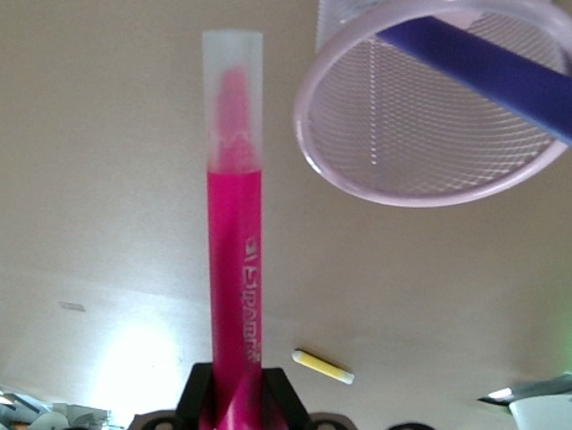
At what distance from the camera does the purple pen seen at column 497, row 69 appear?
13.2 cm
In this photo, does the surface at column 98, row 258 lie less than 90 cm from the point the shot was taken from?
yes
In the actual world, the magenta-pink pen seen at column 234, row 244 is how far from the surface at column 98, row 258?
39.2 cm
The pink holder seen at column 313, row 139 from the purple pen seen at column 497, row 69, distance?
5.9 cm
I need to know: is the magenta-pink pen seen at column 234, row 244 over 6.7 cm from the camera?
yes
please estimate depth for the pink holder seen at column 313, row 139
16.1 cm
The surface at column 179, row 30 and the surface at column 335, row 189: which one is nearer to the camera?
the surface at column 179, row 30
